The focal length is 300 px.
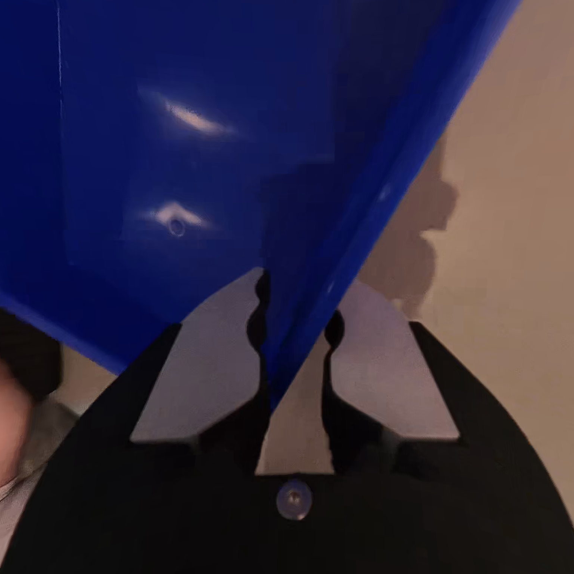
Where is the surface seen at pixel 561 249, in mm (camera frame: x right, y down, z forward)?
(129, -18, 136)

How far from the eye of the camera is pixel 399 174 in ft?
0.258

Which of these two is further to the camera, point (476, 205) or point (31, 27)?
point (31, 27)

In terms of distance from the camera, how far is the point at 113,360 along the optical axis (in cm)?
20.7

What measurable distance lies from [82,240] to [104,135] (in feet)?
0.273

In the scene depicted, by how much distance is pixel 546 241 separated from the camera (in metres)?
0.137

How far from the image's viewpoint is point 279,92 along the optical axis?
5.95 inches

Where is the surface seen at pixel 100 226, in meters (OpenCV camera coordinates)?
(-0.137, -0.044, 0.230)

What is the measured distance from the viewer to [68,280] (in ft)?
0.790

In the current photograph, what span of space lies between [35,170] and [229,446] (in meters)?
0.233

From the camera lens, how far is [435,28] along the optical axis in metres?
0.114

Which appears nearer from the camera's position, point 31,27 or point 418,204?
point 418,204

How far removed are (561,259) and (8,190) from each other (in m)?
0.316

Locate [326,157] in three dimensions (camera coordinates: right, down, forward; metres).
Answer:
(0.021, -0.066, 0.154)

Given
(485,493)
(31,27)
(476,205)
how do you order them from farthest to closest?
(31,27) > (476,205) > (485,493)

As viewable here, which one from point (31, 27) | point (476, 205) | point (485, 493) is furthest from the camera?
point (31, 27)

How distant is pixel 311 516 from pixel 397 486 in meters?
0.015

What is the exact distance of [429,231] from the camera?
15.3 cm

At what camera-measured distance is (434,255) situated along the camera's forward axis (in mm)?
157

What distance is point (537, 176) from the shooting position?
12.8 centimetres

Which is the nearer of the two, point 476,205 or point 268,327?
point 476,205

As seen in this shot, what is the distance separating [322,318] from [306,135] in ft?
0.344

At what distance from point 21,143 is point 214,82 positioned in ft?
0.424
